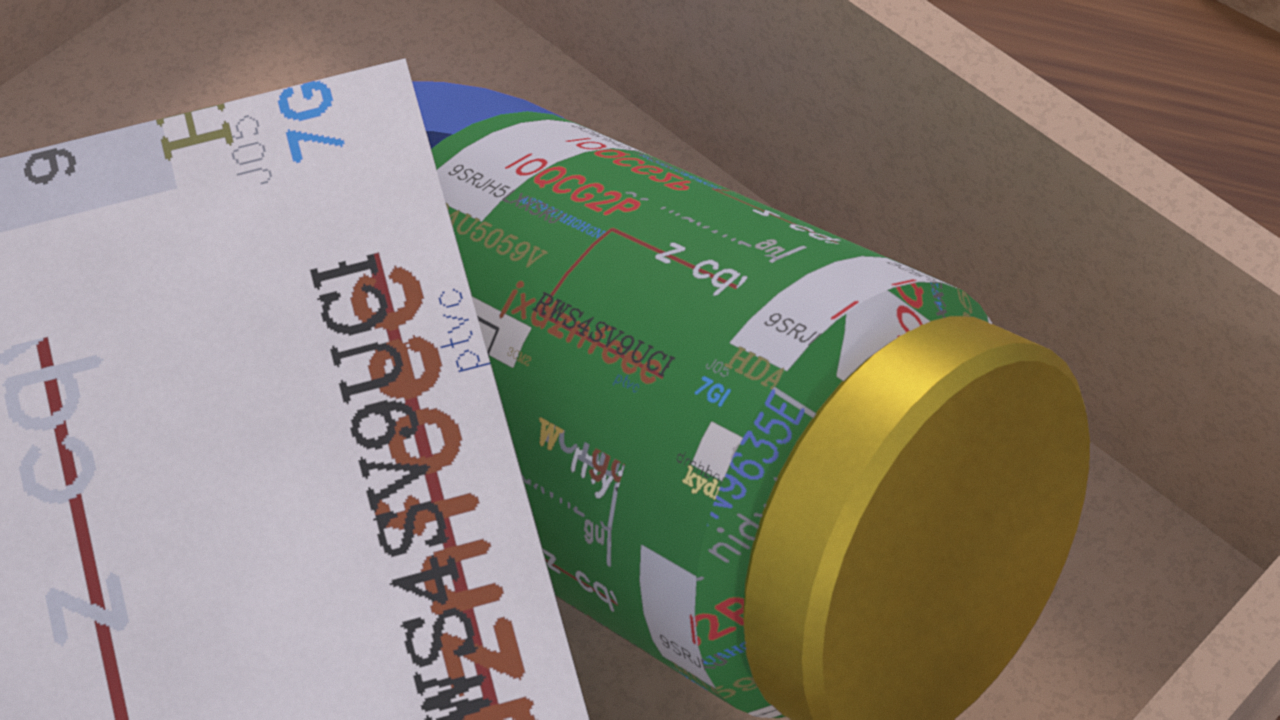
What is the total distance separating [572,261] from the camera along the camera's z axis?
0.346m

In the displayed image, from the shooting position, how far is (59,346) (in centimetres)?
33.0

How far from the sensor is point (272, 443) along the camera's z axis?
325 mm

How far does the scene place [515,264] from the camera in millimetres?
350

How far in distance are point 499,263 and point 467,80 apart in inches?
6.29

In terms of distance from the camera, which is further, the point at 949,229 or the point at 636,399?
the point at 949,229

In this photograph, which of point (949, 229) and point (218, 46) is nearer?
point (949, 229)

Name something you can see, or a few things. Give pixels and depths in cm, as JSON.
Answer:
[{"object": "jar", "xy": [761, 431], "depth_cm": 31.7}]

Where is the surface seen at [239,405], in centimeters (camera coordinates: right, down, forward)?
(-5.8, 0.7, 32.7)

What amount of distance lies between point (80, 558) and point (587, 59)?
8.58 inches

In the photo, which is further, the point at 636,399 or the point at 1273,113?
the point at 1273,113

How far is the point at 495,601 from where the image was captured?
1.045 ft

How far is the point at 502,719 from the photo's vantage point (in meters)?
0.313

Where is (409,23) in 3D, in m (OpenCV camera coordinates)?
(-0.052, -0.076, 0.513)

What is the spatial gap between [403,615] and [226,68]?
21.9 centimetres

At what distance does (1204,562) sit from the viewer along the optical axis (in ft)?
1.449

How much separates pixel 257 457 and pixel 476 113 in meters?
0.158

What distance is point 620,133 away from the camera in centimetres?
49.7
